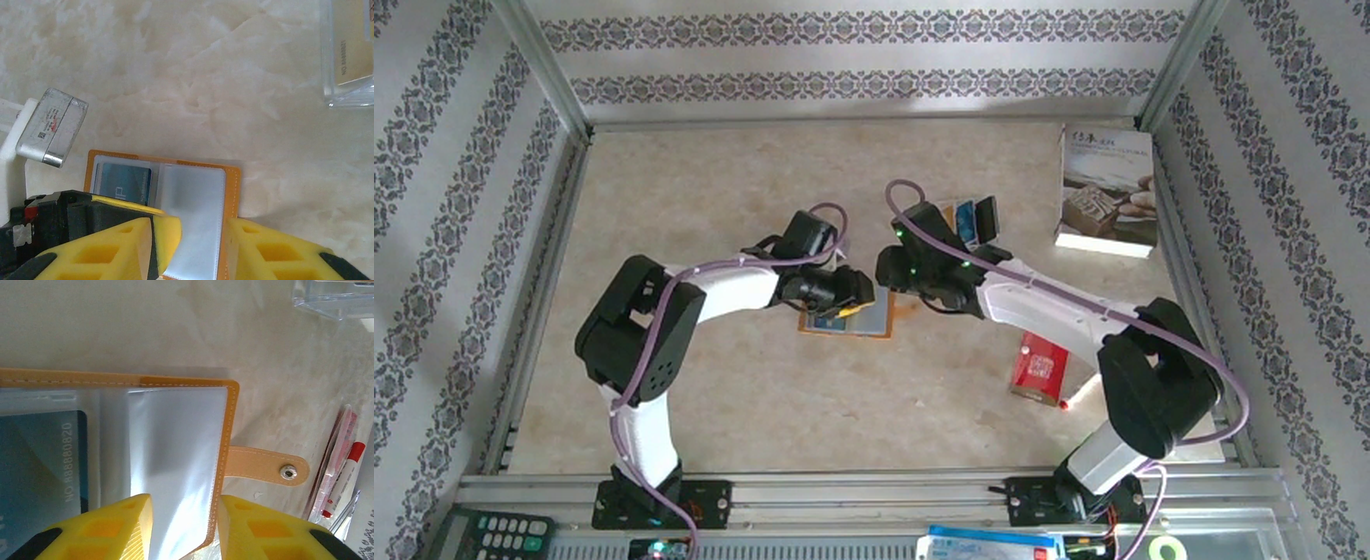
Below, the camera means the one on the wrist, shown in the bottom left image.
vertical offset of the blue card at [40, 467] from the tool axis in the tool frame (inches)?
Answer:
up: 1.2
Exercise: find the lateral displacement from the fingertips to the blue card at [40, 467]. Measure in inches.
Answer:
left: 1.7
